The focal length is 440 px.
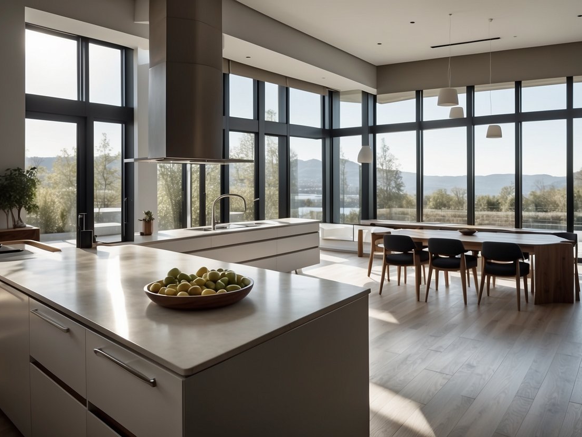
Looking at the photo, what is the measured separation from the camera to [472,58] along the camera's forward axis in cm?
797

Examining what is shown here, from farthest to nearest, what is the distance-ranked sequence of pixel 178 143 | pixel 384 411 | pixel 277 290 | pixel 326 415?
pixel 178 143 → pixel 384 411 → pixel 277 290 → pixel 326 415

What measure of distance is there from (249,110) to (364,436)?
647 centimetres

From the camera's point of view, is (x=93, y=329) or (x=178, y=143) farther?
(x=178, y=143)

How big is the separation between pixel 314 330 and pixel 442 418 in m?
1.31

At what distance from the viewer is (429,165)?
858 cm

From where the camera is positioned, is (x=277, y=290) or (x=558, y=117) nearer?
(x=277, y=290)

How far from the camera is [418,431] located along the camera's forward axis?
2405 mm

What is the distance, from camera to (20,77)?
4.34 meters

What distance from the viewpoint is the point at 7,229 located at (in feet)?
13.3

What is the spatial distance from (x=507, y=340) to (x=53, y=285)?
3548 mm

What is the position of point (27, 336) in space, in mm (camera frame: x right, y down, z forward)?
(-1297, 580, 2177)

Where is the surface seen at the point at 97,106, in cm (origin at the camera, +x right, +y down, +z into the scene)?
(-245, -141, 557)

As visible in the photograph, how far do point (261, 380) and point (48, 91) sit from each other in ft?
16.4

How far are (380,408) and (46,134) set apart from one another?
188 inches

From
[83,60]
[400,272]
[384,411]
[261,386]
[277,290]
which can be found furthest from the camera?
[400,272]

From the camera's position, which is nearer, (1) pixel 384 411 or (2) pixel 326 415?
(2) pixel 326 415

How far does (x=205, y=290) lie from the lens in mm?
1840

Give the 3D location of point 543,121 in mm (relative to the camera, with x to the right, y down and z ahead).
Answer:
(4419, -1695, 7582)

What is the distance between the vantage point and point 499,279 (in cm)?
636

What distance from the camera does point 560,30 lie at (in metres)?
6.61

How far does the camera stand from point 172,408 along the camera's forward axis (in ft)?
4.25

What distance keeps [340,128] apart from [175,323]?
826cm
